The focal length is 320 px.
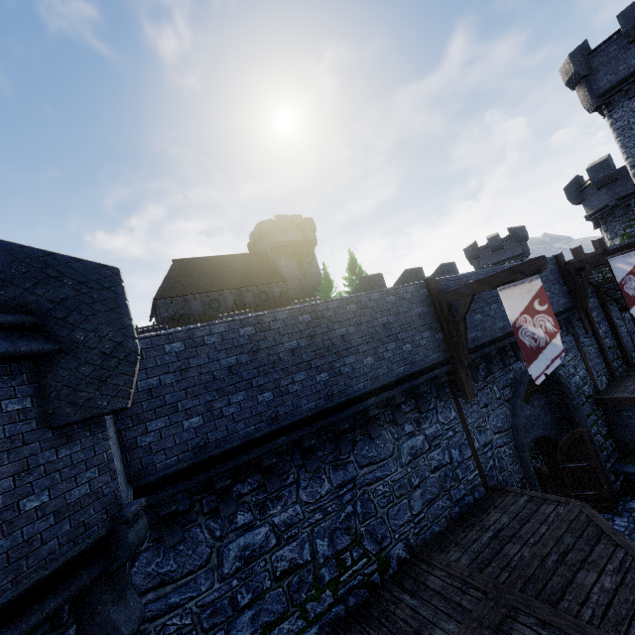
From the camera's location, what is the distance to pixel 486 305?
11844 millimetres

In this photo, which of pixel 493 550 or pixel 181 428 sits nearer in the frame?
pixel 181 428

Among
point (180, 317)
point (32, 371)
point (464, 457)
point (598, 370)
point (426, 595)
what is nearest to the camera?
point (32, 371)

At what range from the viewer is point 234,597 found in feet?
20.0

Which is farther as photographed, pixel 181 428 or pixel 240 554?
pixel 240 554

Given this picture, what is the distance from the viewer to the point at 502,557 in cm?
734

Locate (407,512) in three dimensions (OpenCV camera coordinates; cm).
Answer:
(239, 520, 846)

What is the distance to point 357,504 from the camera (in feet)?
25.7

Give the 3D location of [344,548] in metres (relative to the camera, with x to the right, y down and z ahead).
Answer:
(0.64, 5.37, 7.39)

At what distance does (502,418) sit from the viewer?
1141cm

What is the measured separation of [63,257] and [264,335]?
158 inches

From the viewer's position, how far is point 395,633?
627 cm

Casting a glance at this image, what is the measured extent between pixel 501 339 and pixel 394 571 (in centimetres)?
843

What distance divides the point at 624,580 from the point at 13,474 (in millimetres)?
9767

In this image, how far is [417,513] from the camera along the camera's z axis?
8.60 m

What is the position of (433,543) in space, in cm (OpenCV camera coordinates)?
(309, 604, 849)

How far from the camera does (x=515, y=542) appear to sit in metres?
7.66

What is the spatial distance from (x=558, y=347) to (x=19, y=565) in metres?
10.3

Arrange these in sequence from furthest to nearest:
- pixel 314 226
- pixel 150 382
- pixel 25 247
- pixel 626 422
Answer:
pixel 314 226 → pixel 626 422 → pixel 150 382 → pixel 25 247

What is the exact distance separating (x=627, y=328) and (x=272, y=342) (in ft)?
75.8

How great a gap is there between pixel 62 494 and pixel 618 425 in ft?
67.7

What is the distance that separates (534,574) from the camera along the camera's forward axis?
6.65 meters

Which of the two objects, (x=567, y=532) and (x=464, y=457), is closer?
(x=567, y=532)
